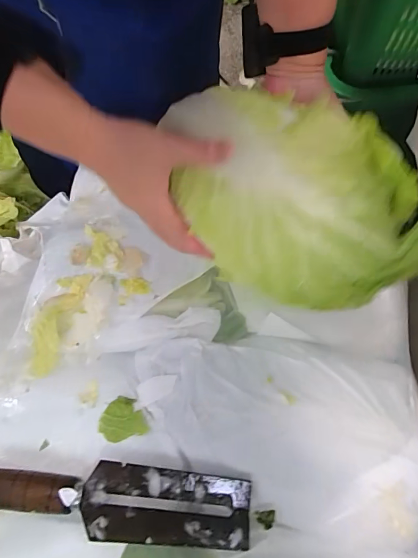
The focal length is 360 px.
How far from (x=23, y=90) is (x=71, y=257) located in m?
0.215

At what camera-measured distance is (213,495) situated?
12.71 inches

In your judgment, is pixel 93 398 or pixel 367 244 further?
pixel 93 398

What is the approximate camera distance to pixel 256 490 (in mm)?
324

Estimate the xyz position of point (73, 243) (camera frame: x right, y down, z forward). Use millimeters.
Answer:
(-167, -44, 440)

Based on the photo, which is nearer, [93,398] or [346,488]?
[346,488]

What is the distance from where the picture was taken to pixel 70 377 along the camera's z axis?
1.221ft

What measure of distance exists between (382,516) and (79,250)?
40.3cm

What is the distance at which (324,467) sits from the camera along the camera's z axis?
33.0cm

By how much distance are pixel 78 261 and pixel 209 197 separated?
0.205 metres

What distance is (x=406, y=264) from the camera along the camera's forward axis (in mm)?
283

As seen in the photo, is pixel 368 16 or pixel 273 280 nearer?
pixel 273 280

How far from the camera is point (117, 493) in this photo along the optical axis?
1.067 feet

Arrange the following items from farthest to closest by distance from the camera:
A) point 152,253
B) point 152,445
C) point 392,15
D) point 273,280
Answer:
1. point 392,15
2. point 152,253
3. point 152,445
4. point 273,280

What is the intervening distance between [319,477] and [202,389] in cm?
12.8

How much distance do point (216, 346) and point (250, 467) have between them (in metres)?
0.116

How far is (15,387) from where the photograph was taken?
0.376 m

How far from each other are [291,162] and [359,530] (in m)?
0.313

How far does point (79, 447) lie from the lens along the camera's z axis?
34.6 centimetres

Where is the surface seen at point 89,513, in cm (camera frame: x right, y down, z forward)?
(-10.4, 20.3, 32.0)

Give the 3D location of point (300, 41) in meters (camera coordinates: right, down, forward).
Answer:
(0.090, -0.233, 0.344)

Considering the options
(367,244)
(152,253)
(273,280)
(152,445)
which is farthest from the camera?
(152,253)

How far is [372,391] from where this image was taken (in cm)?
35.6
